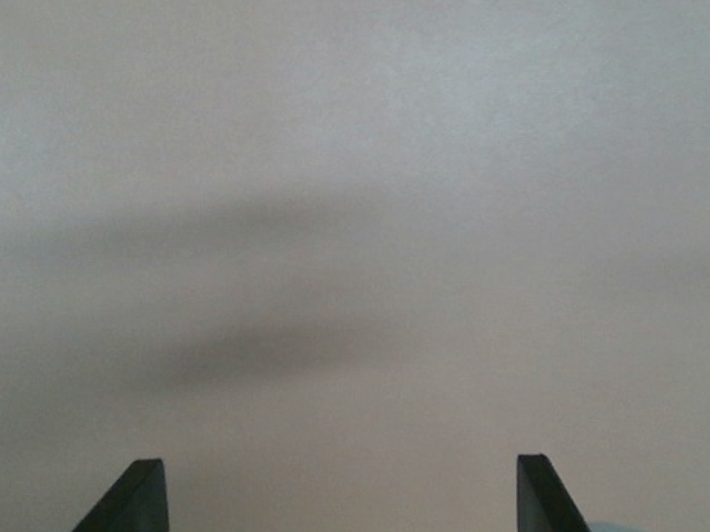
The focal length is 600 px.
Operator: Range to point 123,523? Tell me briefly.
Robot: The camera is separated from point 123,523 by 12.8 cm.
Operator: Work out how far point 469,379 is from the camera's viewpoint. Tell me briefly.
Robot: The camera sees point 469,379 at a depth of 43.9 cm.
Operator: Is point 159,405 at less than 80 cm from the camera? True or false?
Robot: true
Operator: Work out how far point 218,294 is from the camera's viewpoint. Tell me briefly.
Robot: The depth of point 218,294 is 43.1 cm.
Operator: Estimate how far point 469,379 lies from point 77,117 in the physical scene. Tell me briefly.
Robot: The straight-line distance between point 77,117 and point 469,379 is 33.1 cm.
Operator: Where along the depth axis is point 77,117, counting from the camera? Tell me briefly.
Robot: The distance between the lens and point 77,117 is 40.8 cm.
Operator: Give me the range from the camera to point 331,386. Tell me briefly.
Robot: From where the picture was taken, point 331,386 is about 44.3 cm away.
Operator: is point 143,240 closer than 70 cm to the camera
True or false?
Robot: true
